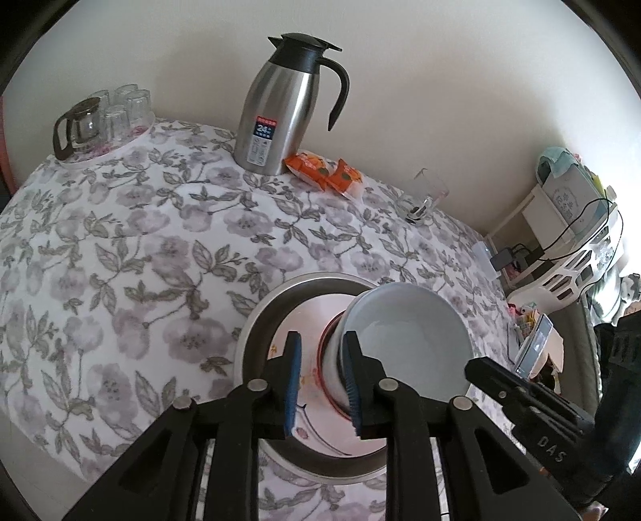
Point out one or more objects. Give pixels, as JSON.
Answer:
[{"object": "black cable", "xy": [573, 222]}]

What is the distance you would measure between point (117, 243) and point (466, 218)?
2.922 ft

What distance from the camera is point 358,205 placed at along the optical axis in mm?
467

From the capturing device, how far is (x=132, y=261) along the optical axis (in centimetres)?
25.4

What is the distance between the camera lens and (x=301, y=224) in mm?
396

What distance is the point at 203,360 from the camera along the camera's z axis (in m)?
0.24

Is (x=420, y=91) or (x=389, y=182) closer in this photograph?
(x=420, y=91)

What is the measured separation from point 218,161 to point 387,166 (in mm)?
415

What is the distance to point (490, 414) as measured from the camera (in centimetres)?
33.3

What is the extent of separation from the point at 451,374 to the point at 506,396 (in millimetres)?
46

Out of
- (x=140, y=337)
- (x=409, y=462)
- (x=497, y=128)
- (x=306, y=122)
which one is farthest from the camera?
(x=497, y=128)

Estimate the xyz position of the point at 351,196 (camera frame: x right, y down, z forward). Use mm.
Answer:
(63, -154, 459)

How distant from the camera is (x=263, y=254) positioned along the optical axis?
34.0cm

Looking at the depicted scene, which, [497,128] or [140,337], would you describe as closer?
[140,337]

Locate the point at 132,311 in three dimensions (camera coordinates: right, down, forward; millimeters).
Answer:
(-222, 42, 227)

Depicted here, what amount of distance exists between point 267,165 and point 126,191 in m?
0.26

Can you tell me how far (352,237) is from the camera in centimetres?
42.4

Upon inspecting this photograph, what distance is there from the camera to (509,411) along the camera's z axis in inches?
3.87
